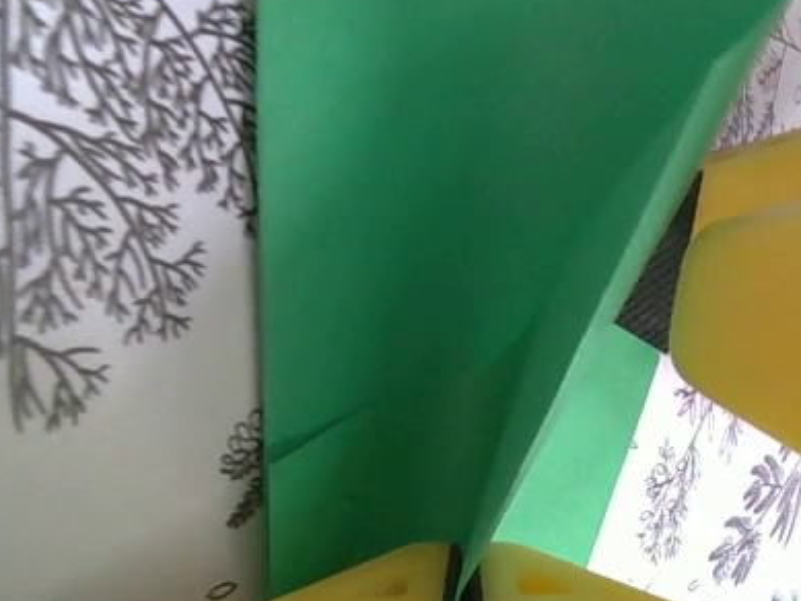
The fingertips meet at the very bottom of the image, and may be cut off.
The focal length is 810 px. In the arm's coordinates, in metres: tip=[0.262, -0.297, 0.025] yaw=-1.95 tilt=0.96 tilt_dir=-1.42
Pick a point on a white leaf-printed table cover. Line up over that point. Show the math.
White leaf-printed table cover: at (21, 457)
Going straight down, the gripper lands at: (395, 556)
Gap right in the picture ≈ -0.045 m
Gap up in the picture ≈ 0.021 m
Picture right, in the arm's axes = (cos(yaw), sin(yaw)) = (cos(-1.95), sin(-1.95)) = (-0.370, -0.929)
Picture up, in the arm's axes = (-sin(yaw), cos(yaw)) = (0.929, -0.370)
Move = gap right × picture right + gap up × picture up = -0.045 × (-0.370, -0.929) + 0.021 × (0.929, -0.370) = (0.036, 0.034) m
Goal = tip + move = (0.262, -0.297) + (0.036, 0.034) = (0.298, -0.263) m
Length of the move = √(0.036² + 0.034²) = 0.050 m
Lined up before moving (within 0.02 m)? 0.050 ≥ 0.02, so no
